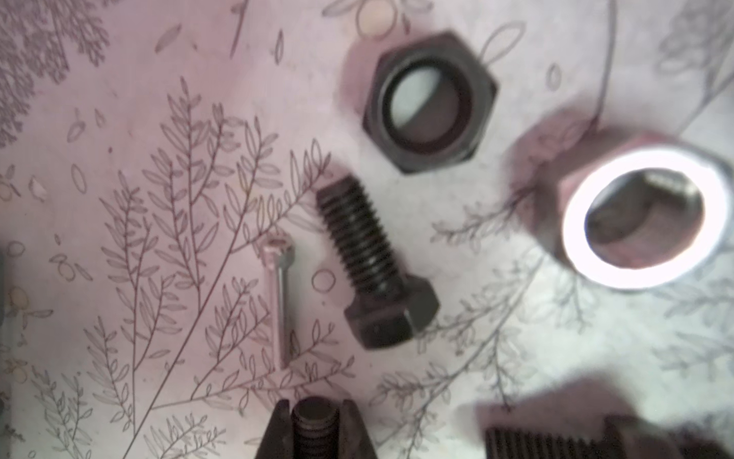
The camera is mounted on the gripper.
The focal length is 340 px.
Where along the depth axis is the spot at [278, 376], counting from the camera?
roughly 0.092 m
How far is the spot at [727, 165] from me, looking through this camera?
roughly 0.061 m
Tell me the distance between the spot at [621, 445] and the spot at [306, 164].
roughly 0.082 m
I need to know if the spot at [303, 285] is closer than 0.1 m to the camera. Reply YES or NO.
YES
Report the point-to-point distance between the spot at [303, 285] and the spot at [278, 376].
roughly 0.028 m
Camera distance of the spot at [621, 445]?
roughly 0.077 m
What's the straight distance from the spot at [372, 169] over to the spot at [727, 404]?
roughly 0.084 m
